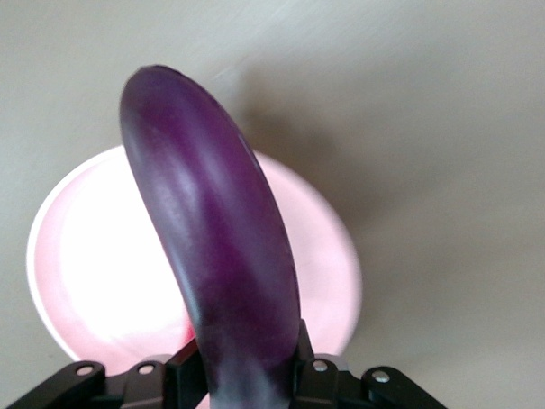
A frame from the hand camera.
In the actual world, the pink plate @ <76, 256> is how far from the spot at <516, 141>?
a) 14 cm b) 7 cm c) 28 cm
c
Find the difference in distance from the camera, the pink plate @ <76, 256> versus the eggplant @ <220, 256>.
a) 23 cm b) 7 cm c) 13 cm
c
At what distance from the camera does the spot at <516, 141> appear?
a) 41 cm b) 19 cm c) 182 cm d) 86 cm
b
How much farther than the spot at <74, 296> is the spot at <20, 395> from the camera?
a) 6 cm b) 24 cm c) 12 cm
a
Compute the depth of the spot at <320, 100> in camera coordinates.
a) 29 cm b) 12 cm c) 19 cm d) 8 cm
c
